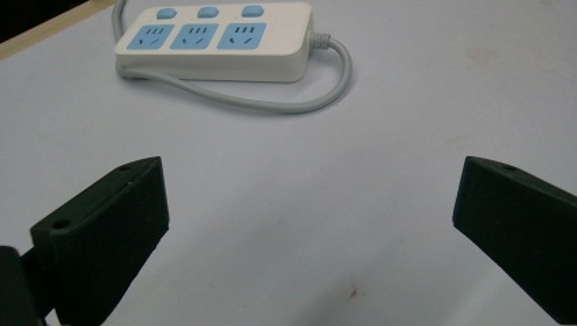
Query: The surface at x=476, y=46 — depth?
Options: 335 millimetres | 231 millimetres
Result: 231 millimetres
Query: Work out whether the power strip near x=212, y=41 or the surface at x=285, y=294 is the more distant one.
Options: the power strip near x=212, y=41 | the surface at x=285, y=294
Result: the power strip near x=212, y=41
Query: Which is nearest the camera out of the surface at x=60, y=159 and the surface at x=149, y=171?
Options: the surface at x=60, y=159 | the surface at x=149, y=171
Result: the surface at x=149, y=171
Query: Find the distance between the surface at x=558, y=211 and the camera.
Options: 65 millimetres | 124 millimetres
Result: 65 millimetres
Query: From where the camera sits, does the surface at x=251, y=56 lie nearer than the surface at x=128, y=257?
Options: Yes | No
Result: No
